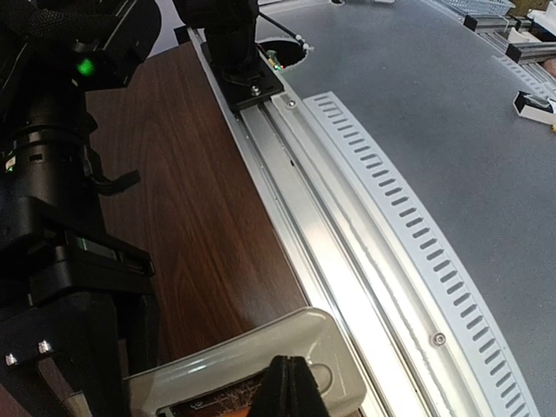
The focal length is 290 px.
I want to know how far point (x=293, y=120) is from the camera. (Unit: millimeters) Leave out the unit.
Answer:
303
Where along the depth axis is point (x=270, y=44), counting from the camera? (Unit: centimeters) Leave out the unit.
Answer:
39.4
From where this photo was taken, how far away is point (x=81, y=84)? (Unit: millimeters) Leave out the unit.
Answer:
124
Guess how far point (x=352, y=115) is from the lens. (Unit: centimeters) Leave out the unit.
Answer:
30.0
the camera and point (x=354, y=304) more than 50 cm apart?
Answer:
Nope.
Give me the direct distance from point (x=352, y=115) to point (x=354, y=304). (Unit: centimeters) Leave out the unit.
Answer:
19.9
